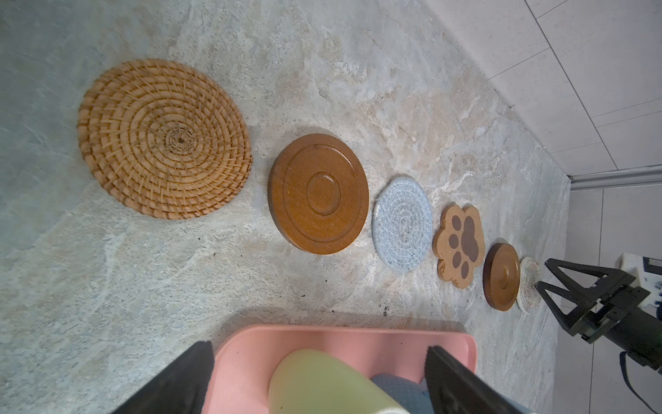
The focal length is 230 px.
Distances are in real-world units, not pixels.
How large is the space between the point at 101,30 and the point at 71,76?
36 mm

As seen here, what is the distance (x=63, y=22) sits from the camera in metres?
0.14

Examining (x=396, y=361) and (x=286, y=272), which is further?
(x=396, y=361)

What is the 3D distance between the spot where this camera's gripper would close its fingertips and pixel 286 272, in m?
0.13

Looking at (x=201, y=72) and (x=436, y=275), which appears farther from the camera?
(x=436, y=275)

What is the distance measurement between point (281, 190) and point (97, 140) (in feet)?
0.41

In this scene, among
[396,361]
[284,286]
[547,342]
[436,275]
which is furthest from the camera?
[547,342]

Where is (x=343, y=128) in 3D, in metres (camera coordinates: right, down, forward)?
(0.024, -0.091, 0.251)

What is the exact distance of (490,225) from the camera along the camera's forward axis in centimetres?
41.1

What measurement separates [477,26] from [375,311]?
441 millimetres

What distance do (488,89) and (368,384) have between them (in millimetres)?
491

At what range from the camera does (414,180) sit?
0.986 ft

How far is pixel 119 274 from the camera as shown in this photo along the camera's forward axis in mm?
157

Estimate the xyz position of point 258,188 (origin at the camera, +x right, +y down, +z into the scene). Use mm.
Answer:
(-55, -25, 205)

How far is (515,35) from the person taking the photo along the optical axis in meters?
0.37

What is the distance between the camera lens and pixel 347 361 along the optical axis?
0.807ft

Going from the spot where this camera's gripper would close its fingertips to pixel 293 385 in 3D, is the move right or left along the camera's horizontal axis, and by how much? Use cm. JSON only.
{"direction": "left", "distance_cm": 1.9}

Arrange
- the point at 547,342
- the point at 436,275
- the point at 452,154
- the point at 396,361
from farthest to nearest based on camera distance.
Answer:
the point at 547,342 > the point at 452,154 > the point at 436,275 > the point at 396,361

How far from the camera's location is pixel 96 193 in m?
0.15

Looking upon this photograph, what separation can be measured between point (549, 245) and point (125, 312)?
0.79 m

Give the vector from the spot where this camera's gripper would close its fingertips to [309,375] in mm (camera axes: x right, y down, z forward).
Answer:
(-8, 57, 77)

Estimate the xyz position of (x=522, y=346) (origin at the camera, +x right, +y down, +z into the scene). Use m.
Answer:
(0.411, 0.241, 0.470)

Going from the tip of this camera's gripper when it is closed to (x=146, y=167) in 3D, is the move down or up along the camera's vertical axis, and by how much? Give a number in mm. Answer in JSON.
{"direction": "up", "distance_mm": 84}

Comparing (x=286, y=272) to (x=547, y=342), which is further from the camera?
(x=547, y=342)

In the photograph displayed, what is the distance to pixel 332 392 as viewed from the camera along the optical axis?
14.8cm

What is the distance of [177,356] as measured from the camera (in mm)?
173

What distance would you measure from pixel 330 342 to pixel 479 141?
388 mm
